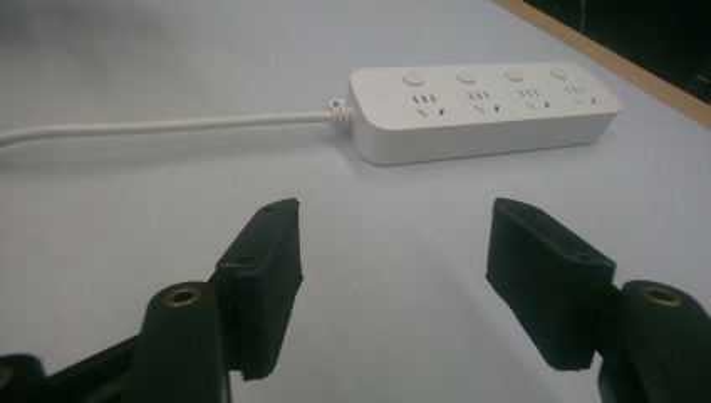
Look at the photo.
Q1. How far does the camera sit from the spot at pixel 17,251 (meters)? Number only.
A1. 0.172

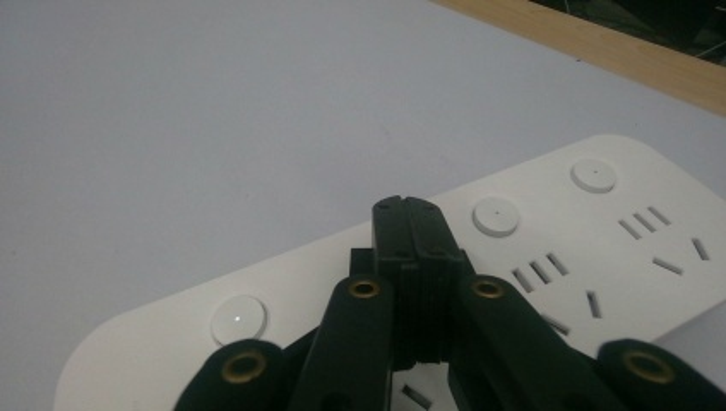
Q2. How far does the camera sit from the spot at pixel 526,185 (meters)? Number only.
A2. 0.130

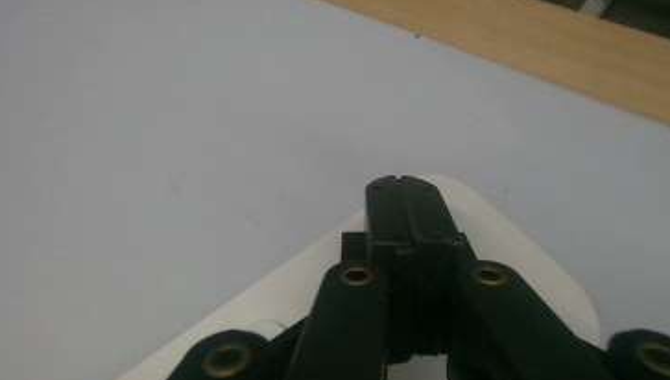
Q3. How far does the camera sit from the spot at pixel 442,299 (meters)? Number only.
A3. 0.071

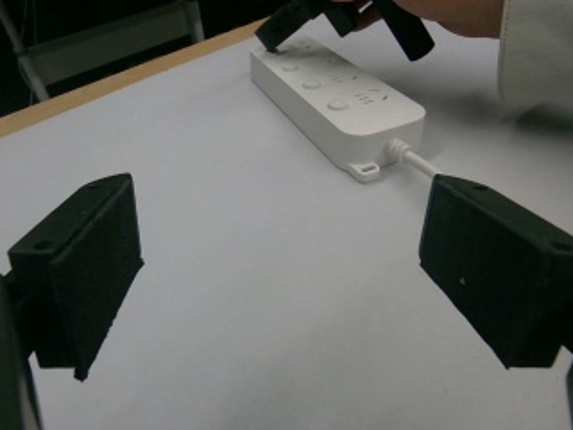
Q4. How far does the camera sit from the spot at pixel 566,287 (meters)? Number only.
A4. 0.078

